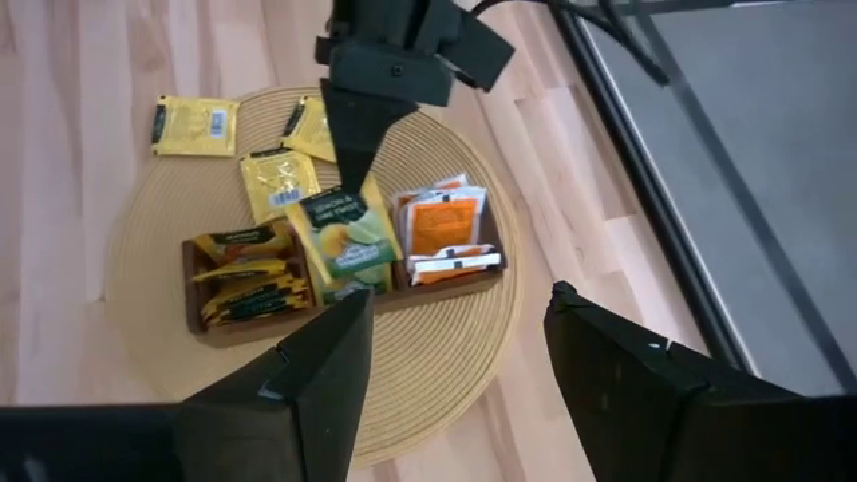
(1) Work out how far the gripper fingertips are from the green-yellow sachet at (351, 237).
Solution: About 21.4 centimeters
(2) Need the left-right offset of the tray at (434, 288) wrt the fingertips.
Solution: Left 0.4 centimeters
(3) fingertips to the tray at (434, 288), forward component along the gripper's axis only?
Solution: About 21.9 centimeters
